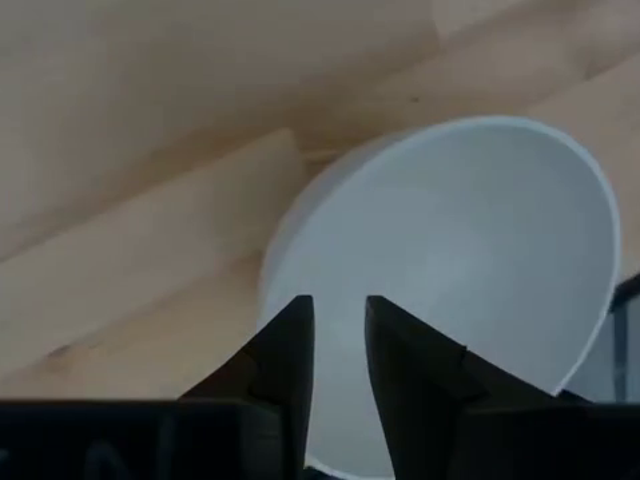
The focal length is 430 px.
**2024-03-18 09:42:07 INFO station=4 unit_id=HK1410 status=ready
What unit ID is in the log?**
HK1410

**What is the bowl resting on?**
The bowl is on a wooden surface.

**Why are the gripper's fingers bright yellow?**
They aren't yellow; the gripper's fingers are black.

**Tell me if the white bowl near 474,265 is nearer to the camera than 50 centimeters.**
Yep.

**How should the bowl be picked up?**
Grip it gently by the rim, with one finger inside and one outside, and keep it level while lifting.

